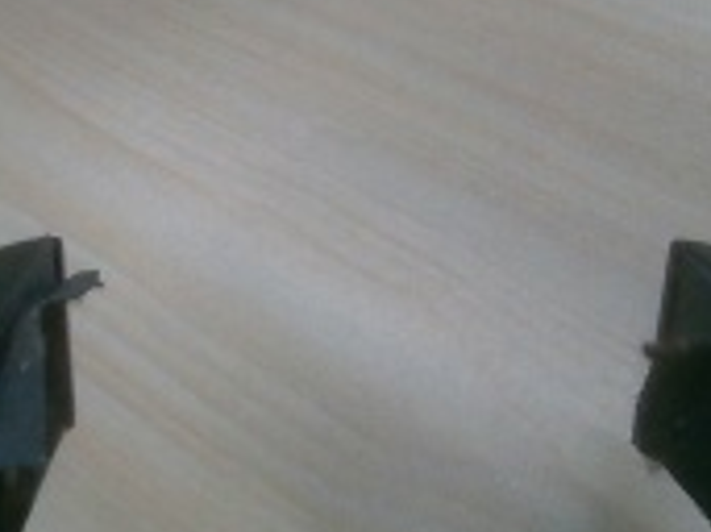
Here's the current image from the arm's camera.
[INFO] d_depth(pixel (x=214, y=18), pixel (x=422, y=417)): 41 mm
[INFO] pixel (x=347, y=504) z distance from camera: 132 mm
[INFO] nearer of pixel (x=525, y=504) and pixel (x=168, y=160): pixel (x=525, y=504)
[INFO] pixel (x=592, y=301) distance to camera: 141 mm
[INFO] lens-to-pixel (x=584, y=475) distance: 130 mm
